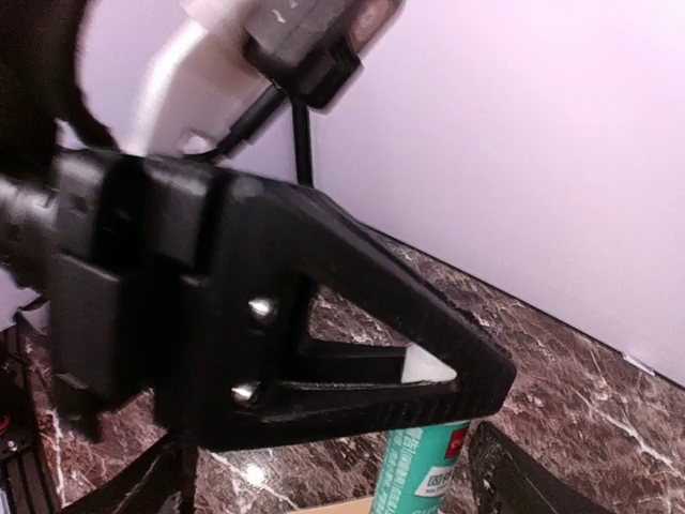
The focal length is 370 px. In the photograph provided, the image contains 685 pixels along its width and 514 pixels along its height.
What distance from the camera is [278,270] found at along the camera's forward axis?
71 millimetres

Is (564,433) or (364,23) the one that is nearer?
(364,23)

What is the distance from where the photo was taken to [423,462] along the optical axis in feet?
0.30

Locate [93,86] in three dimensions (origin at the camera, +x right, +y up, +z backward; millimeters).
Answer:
(-405, 291, -485)

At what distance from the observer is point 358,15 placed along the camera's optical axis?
3.27 inches

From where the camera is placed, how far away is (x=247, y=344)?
0.07 m

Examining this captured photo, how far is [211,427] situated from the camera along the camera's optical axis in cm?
7.6

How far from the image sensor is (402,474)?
0.10m

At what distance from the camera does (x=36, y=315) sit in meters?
0.53

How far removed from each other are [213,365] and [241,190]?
0.04 m

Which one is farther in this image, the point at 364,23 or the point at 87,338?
the point at 364,23

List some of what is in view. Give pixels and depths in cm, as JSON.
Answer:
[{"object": "glue stick", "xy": [417, 475], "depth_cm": 9.3}]

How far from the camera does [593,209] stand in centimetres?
44.1

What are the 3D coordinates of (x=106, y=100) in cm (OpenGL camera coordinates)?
(-39.2, 27.3, -51.3)

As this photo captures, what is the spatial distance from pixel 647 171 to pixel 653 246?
10.8cm

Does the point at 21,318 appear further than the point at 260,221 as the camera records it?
Yes

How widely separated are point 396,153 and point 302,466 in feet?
1.83

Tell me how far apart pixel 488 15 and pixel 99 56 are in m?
0.63
